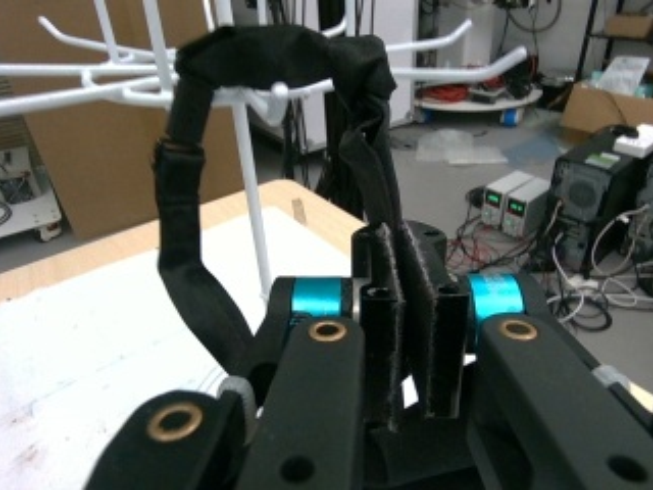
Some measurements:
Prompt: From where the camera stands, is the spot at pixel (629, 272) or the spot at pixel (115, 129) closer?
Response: the spot at pixel (629, 272)

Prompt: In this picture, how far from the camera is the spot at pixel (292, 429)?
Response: 0.05 m

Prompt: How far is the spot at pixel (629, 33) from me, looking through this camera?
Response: 2.40 m

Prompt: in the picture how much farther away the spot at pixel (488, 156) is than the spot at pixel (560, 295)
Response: 1.03 m

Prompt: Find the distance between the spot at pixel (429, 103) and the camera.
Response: 2.74 m

